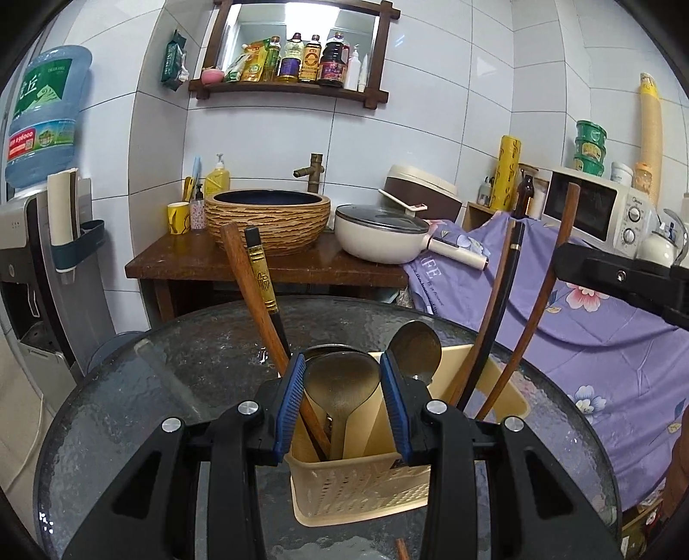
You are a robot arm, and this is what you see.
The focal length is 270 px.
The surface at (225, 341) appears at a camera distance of 37 centimeters.
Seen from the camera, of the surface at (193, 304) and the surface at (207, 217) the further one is the surface at (193, 304).
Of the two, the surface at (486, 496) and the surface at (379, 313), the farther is the surface at (379, 313).
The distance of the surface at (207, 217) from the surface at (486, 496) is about 82 centimeters.
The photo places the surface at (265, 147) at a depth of 89 centimeters.
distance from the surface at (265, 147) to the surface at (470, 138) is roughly 92 centimeters
